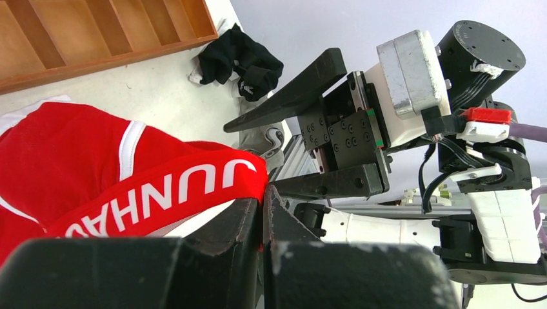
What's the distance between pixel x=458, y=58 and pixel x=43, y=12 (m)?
Looks like 0.419 m.

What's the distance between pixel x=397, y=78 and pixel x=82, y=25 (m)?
Looks like 0.383 m.

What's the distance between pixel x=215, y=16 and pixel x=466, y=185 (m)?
Looks like 0.515 m.

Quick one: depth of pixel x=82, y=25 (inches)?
Looks like 13.6 in.

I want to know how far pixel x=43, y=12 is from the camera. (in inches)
Roughly 12.3 in from the viewpoint.

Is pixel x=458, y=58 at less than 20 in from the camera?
yep

